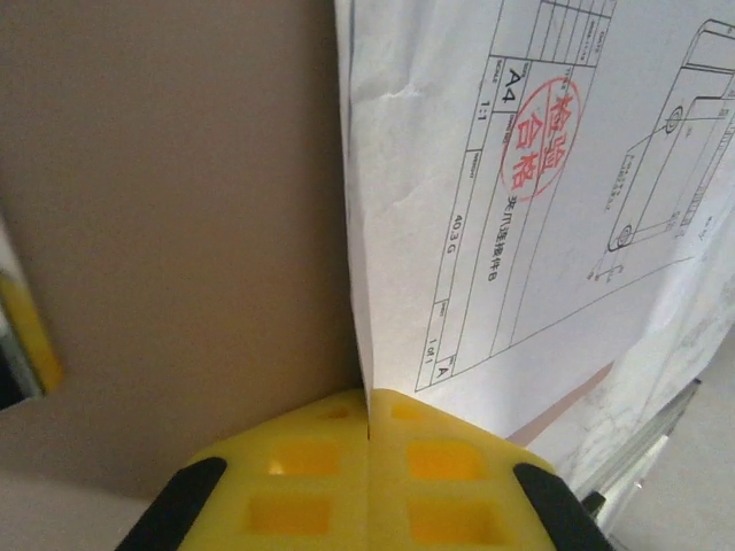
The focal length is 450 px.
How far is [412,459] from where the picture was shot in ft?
0.231

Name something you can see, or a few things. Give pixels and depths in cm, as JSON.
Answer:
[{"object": "folder", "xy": [172, 230], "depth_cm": 5.6}]

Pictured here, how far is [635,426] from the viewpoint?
34.5 centimetres

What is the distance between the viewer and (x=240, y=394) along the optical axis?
77 millimetres

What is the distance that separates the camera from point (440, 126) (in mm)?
76

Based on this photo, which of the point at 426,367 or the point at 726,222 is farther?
the point at 726,222

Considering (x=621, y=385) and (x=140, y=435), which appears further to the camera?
(x=621, y=385)

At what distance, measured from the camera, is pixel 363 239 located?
0.254 ft

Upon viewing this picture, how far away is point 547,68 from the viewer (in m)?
0.086

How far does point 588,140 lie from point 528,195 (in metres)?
0.023

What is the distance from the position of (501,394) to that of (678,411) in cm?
45.2

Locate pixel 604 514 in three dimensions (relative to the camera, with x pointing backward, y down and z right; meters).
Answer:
(-0.444, 0.241, 0.238)

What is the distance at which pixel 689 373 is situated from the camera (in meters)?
0.391

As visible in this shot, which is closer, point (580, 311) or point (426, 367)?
point (426, 367)

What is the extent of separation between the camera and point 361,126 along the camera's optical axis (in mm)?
67

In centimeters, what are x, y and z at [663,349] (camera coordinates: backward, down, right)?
(-27.5, 4.7, 18.4)

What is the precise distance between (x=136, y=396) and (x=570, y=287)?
12.5cm

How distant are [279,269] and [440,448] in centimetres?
3.8
